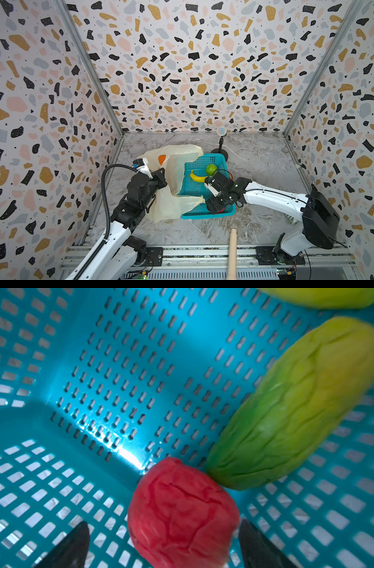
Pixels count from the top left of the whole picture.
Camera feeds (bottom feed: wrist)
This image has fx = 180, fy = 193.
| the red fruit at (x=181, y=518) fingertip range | 0.5 inches |
